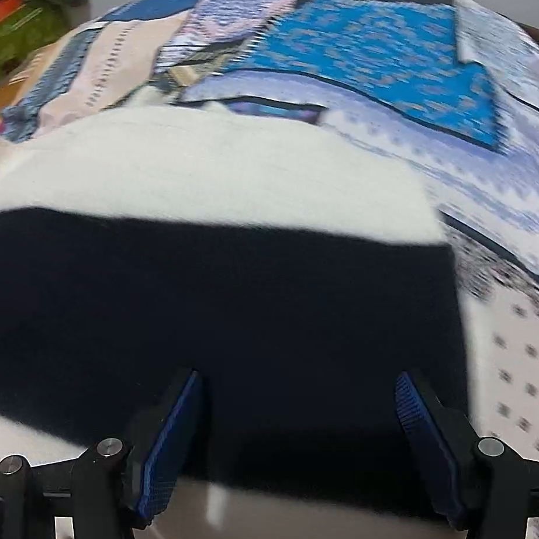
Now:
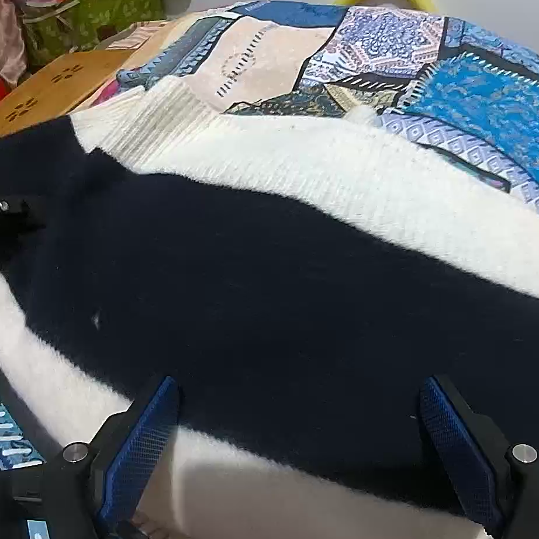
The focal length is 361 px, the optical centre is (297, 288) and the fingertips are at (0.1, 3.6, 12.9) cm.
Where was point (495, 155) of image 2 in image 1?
[314, 85]
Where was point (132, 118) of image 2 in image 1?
out of view
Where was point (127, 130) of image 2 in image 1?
out of view
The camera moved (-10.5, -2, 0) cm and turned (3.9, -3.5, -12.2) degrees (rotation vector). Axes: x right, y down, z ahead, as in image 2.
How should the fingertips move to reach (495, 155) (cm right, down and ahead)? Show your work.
Same point in image 1: (314, 85)
Lens distortion: too large to triangulate
Depth by eye ≈ 25.3 cm
Right of the camera ≈ 16.5 cm
Down from the camera ≈ -11.1 cm
Offset = (right, down, depth) - fingertips = (16.5, -11.1, 25.3) - (0.1, 3.6, 12.9) = (16.4, -14.7, 12.4) cm
Between the fingers? no
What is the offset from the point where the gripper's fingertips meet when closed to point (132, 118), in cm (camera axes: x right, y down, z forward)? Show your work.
Same point in image 1: out of view, so can't triangulate
Depth by eye ≈ 17.5 cm
Right of the camera ≈ -9.4 cm
Down from the camera ≈ -9.7 cm
Offset = (right, down, depth) - fingertips = (-9.4, -9.7, 17.5) - (0.1, 3.6, 12.9) = (-9.5, -13.3, 4.6) cm
Between the fingers? no
